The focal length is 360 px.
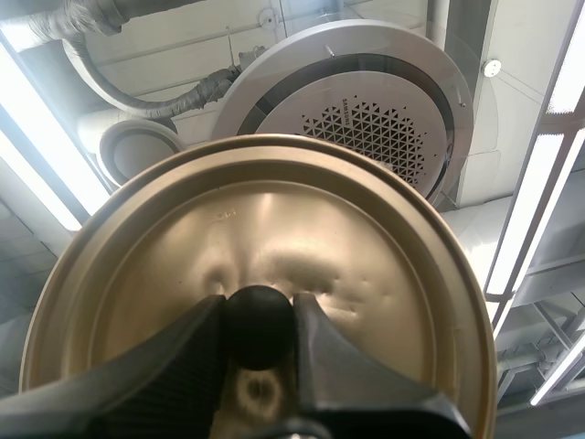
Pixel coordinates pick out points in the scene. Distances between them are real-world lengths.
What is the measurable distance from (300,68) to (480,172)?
152.5cm

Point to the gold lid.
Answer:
(366, 265)

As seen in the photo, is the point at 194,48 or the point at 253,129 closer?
the point at 253,129

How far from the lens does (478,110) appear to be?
52.19 inches

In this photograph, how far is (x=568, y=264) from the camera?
7.221 feet

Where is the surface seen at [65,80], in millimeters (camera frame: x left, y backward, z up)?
(964, -1452, 572)

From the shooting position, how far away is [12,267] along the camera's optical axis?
2482 mm

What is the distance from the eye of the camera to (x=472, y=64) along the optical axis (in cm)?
122.7

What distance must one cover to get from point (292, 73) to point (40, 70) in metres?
0.910

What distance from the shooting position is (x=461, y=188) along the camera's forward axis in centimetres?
222.6

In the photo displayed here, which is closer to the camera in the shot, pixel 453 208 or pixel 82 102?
pixel 82 102

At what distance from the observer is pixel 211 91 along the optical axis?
1.208 m

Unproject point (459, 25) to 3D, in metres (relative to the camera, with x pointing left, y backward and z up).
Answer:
(-0.836, -1.835, 1.009)

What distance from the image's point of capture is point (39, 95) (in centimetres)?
118.3

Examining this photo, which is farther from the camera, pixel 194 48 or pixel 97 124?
pixel 194 48

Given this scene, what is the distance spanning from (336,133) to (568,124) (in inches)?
35.05

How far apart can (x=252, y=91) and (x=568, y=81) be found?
108.3cm

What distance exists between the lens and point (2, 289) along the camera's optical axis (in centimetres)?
258.4
